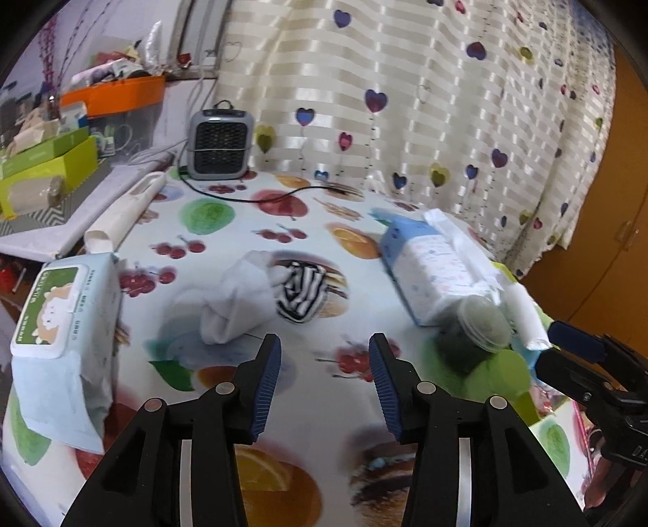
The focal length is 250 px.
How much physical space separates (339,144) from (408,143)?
7.39 inches

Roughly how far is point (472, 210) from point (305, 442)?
2.850ft

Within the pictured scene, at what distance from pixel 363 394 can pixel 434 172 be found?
2.240ft

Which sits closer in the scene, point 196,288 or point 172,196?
point 196,288

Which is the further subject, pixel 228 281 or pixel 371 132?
pixel 371 132

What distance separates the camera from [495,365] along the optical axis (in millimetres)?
176

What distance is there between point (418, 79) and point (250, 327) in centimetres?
64.7

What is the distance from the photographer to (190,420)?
6.2 centimetres

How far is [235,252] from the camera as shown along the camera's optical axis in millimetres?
280

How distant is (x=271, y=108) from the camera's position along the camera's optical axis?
1.556 feet

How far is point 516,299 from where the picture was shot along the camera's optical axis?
0.790 feet

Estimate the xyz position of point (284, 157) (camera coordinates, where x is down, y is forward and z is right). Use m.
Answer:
(-0.288, 0.555, -0.094)

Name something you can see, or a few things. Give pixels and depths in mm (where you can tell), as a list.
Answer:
- white sock [235, 300]: 176 mm
- small grey heater [220, 140]: 359 mm
- green lid [60, 307]
- fruit-print desk [227, 243]: 290 mm
- rolled white sheet [125, 211]: 238 mm
- heart-patterned curtain [405, 101]: 493 mm

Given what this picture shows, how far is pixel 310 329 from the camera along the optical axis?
0.752ft

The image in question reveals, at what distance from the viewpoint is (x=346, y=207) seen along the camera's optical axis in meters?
0.44

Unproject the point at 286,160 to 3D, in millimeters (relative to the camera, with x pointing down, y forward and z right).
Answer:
(-280, 560, -90)

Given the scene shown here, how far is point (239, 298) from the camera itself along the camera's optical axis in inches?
7.00

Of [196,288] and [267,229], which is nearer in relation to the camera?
[196,288]
